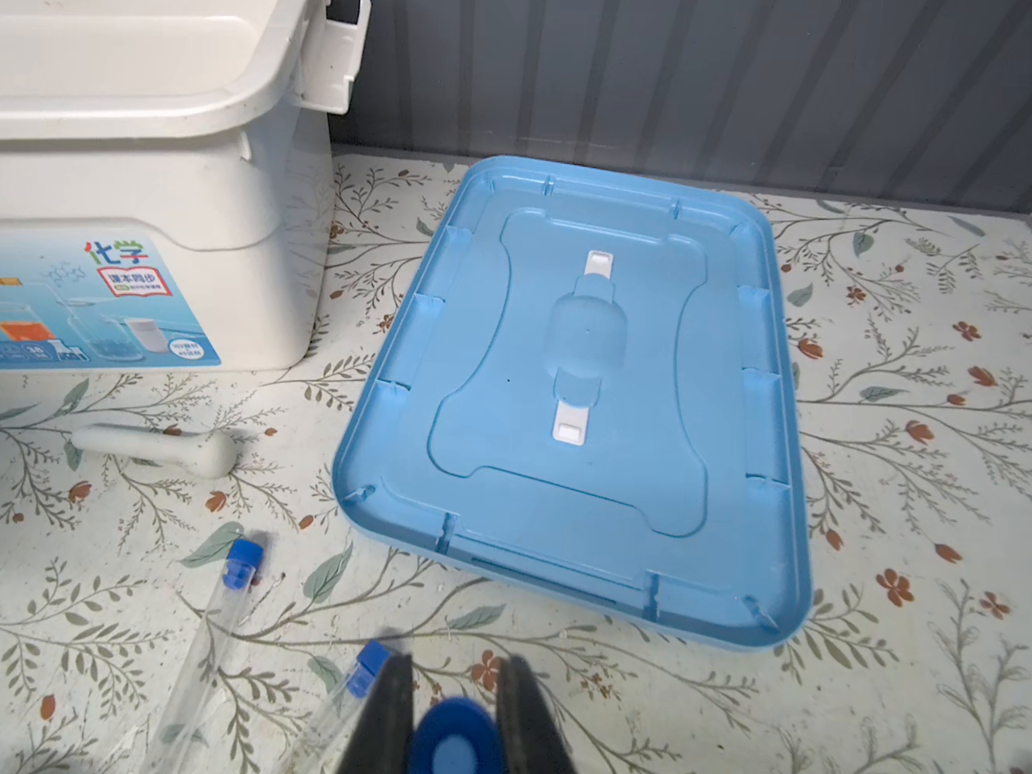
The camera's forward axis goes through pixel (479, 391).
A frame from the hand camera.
Operator: Along the camera axes (x right, y down, z forward), how far is the blue lid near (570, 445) from the camera in each direction? Give signed values in centimeters.
Robot: 6.5, 3.0, 30.2
